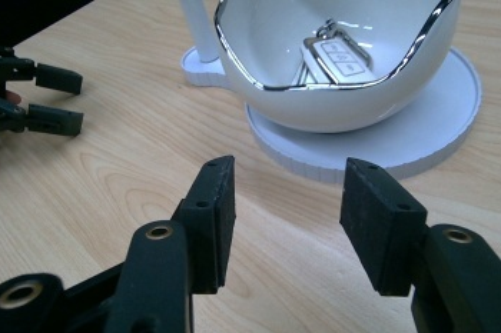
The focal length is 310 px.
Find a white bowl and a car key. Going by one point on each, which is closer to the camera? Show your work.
White bowl: pixel (276, 79), depth ~ 23.5 cm
Car key: pixel (334, 57), depth ~ 20.1 cm
Compare the depths: 20.1 < 23.5
Answer: car key
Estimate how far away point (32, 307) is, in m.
0.05
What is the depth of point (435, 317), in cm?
6.6
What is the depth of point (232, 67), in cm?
17.2
